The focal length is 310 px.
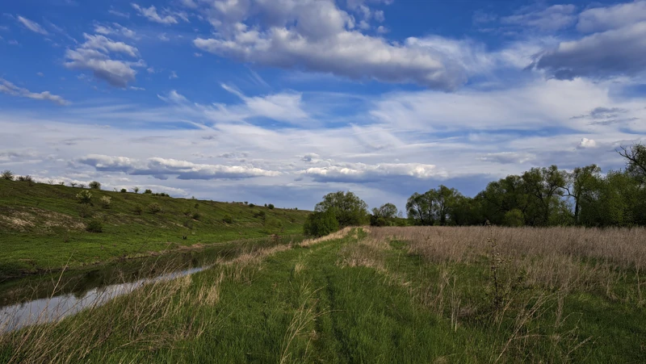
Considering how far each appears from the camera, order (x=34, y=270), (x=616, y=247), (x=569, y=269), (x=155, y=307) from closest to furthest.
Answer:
1. (x=155, y=307)
2. (x=569, y=269)
3. (x=616, y=247)
4. (x=34, y=270)

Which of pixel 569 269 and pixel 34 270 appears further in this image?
pixel 34 270

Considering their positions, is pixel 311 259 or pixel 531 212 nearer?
pixel 311 259

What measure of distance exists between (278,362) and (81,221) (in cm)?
4699

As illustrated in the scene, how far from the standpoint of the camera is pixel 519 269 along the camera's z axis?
9.77m

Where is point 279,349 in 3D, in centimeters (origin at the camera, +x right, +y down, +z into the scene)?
(-78, 304, 557)

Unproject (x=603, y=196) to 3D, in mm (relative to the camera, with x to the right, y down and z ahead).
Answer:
(31057, 1609, 34094)

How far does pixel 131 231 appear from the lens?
4459 cm

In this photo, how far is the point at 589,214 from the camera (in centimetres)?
3581

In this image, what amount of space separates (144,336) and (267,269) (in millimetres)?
8536

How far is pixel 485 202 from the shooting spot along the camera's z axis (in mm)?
63031

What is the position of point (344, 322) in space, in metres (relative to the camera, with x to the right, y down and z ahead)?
(0.48, 3.16, 6.94)

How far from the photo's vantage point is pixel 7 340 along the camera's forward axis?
546 cm

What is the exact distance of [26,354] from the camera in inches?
195

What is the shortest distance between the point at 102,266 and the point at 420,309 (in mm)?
28407

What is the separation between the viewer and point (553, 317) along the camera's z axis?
7305 millimetres

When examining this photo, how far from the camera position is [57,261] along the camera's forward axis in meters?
24.8

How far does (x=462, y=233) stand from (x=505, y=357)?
22.5 metres

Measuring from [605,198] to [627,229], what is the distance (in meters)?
16.6

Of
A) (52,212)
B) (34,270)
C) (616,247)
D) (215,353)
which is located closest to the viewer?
(215,353)

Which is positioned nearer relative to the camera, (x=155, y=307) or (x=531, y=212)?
(x=155, y=307)

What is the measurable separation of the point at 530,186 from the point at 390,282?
5309 centimetres

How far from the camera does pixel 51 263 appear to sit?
79.7ft
